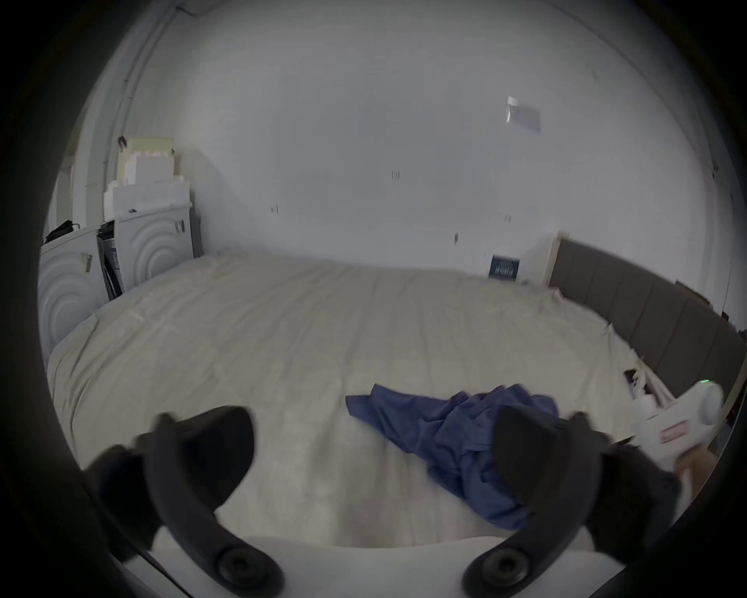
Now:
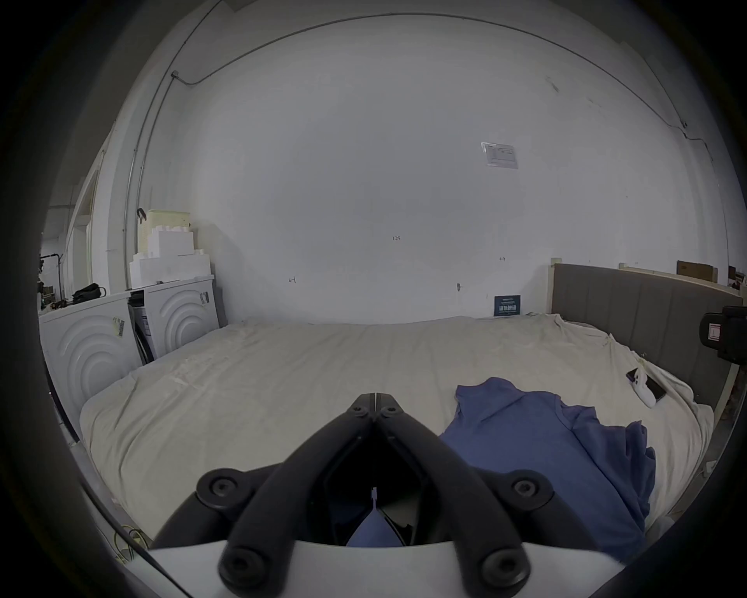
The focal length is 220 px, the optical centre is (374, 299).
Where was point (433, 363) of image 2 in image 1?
[420, 314]
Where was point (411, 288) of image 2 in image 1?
[404, 230]
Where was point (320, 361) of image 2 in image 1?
[291, 297]
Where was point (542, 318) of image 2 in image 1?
[540, 290]
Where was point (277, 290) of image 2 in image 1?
[258, 219]
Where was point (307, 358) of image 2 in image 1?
[278, 293]
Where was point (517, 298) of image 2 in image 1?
[516, 263]
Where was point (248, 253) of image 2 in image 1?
[230, 179]
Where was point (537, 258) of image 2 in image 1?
[544, 228]
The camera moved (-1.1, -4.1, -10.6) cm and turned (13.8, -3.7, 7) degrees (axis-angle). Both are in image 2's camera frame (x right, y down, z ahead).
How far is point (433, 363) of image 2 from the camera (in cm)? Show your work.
In image 1: (420, 314)
Lens distortion: small
Without the rotation = (420, 314) rotated by (-13.8, 3.7, -7) degrees = (442, 363)
Disparity in x = 442 - 433 = 9 px, too small to triangulate
Depth by eye ~ 67.6 cm
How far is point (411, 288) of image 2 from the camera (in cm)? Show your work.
In image 1: (404, 230)
Lens distortion: small
Without the rotation = (404, 230) rotated by (-13.8, 3.7, -7) degrees = (412, 281)
Disparity in y = 281 - 288 = -7 px, too small to triangulate
Depth by eye ~ 120.6 cm
